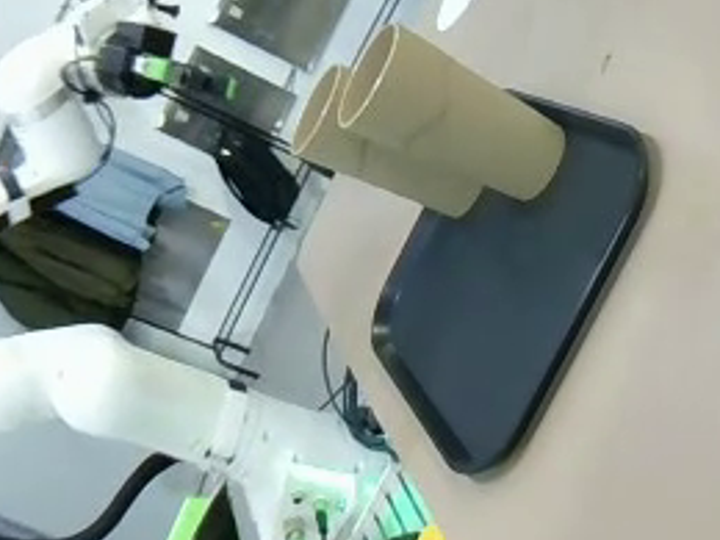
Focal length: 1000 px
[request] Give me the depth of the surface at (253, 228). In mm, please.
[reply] around 4731 mm
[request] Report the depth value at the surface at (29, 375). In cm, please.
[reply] around 107.1 cm
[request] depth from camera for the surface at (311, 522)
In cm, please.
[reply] around 116.4 cm
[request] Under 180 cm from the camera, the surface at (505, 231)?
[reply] yep
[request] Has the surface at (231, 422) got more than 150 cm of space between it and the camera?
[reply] nope
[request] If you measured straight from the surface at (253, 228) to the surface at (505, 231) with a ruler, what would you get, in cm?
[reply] around 400.3 cm
